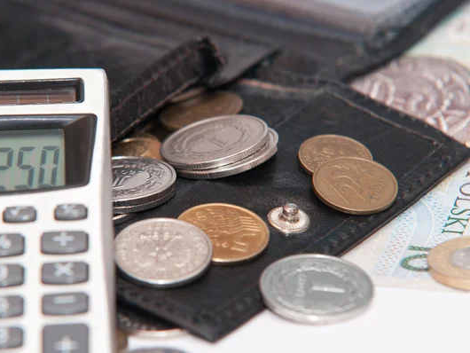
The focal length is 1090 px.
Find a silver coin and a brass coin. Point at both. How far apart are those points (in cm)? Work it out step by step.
Silver coin: at (316, 288), depth ≈ 21.9 cm
Brass coin: at (230, 231), depth ≈ 23.3 cm
Difference in the image plane ≈ 2.0 cm
Depth difference = 23.3 − 21.9 = 1.4 cm
Distance = √(difference in the image plane² + depth difference²) = √(2.0² + 1.4²) = 2.4 cm
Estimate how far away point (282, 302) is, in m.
0.217
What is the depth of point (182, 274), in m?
0.220
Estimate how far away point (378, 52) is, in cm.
32.4
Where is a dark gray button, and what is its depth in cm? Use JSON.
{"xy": [64, 242], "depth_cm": 20.9}
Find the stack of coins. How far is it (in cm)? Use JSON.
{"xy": [220, 146], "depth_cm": 25.5}
